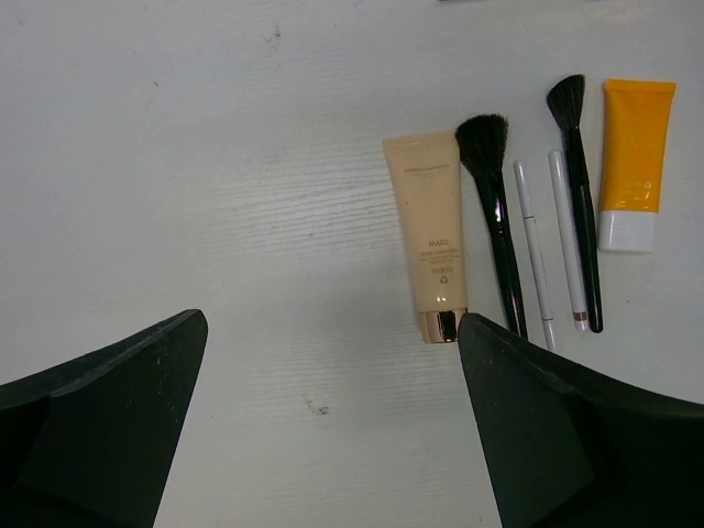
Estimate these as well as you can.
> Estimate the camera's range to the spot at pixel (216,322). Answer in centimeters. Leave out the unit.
31.9
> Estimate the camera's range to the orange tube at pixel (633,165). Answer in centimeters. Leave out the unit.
28.1
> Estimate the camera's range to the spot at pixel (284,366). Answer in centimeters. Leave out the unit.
31.8
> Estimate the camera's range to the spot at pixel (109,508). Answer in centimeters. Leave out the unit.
9.2
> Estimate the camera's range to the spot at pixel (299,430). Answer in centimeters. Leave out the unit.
32.0
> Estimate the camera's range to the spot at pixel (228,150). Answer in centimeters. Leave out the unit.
31.1
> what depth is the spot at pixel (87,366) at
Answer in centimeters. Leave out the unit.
9.3
